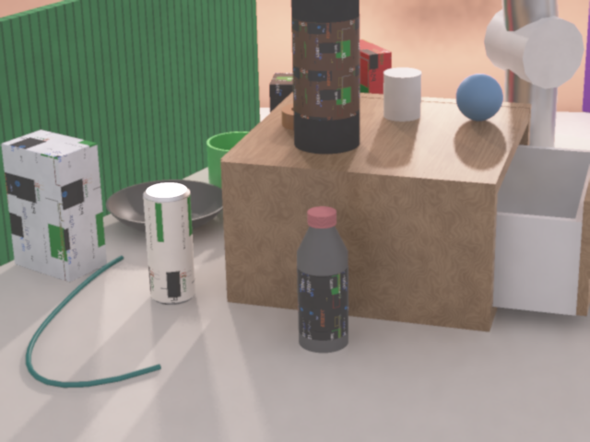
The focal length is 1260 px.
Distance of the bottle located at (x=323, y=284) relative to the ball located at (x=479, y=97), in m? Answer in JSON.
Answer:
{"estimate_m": 0.3}
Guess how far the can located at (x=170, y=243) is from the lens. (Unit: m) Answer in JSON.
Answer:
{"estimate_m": 1.4}
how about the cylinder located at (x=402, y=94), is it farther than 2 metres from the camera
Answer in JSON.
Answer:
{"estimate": false}
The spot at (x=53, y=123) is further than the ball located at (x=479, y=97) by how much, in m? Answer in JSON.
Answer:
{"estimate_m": 0.4}
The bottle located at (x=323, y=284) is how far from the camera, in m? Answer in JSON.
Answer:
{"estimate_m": 1.3}
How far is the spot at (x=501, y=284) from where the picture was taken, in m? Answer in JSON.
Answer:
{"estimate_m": 1.4}
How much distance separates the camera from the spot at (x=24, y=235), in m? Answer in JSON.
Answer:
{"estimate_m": 1.6}
